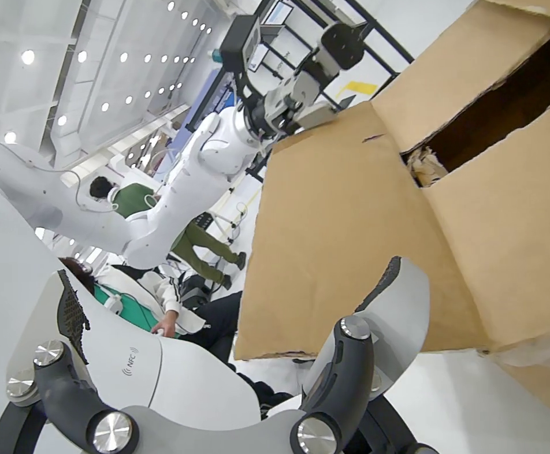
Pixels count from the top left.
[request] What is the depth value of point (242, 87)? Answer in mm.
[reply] 379 mm
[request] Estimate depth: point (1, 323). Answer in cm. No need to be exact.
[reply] 22 cm
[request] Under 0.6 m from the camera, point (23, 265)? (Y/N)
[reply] Y
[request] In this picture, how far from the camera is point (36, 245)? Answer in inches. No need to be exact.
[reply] 11 in
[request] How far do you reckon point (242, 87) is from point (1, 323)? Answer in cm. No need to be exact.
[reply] 39 cm
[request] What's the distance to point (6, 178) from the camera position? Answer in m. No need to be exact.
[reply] 0.37 m
